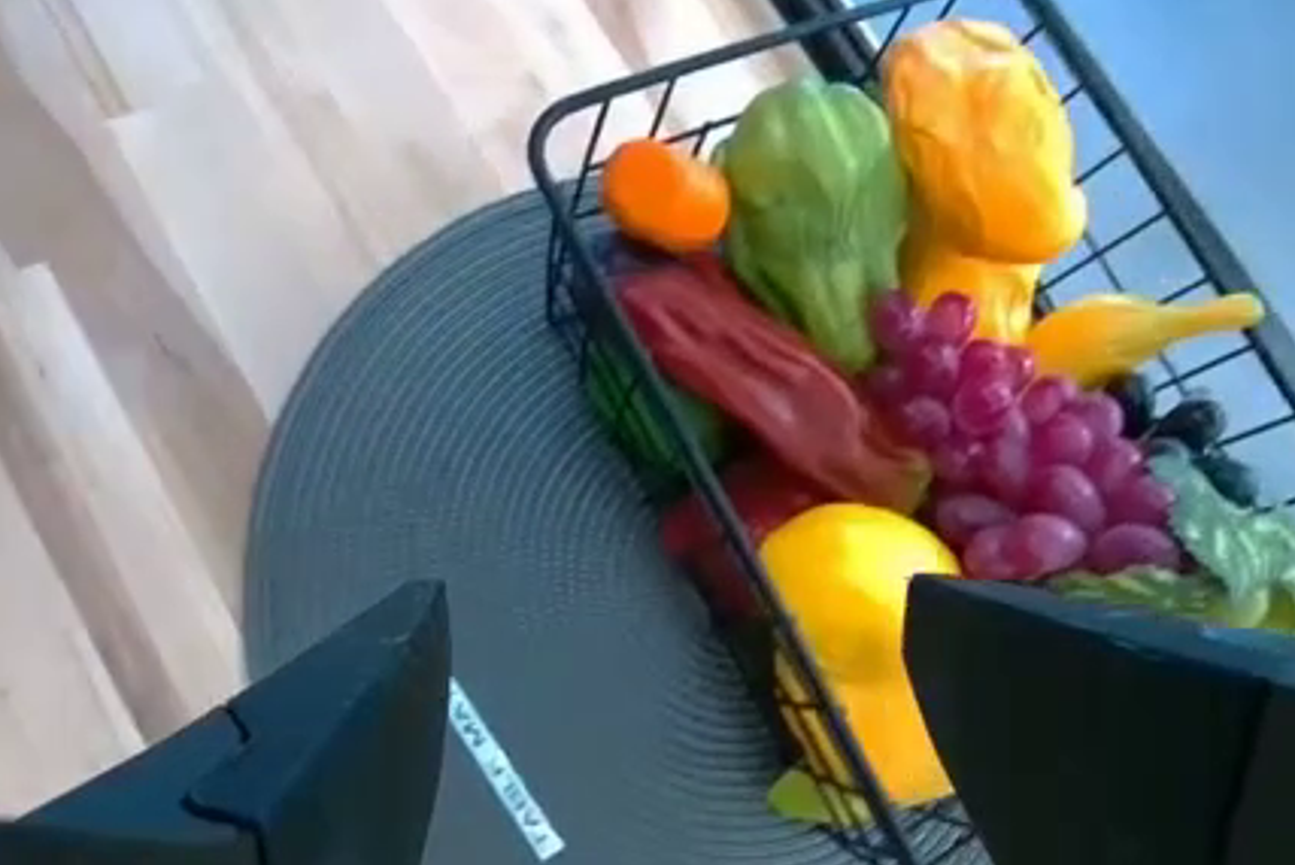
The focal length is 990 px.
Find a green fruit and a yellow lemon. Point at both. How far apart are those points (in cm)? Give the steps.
Green fruit: pixel (820, 174), depth ≈ 32.0 cm
Yellow lemon: pixel (847, 584), depth ≈ 29.0 cm
Gap in the image plane ≈ 12.9 cm
Depth gap = 32.0 - 29.0 = 3.0 cm
Straight-line distance = √(gap in the image plane² + depth gap²) = √(12.9² + 3.0²) = 13.2 cm
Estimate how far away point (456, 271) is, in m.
0.410
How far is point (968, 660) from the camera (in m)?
0.091
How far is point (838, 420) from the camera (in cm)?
31.4
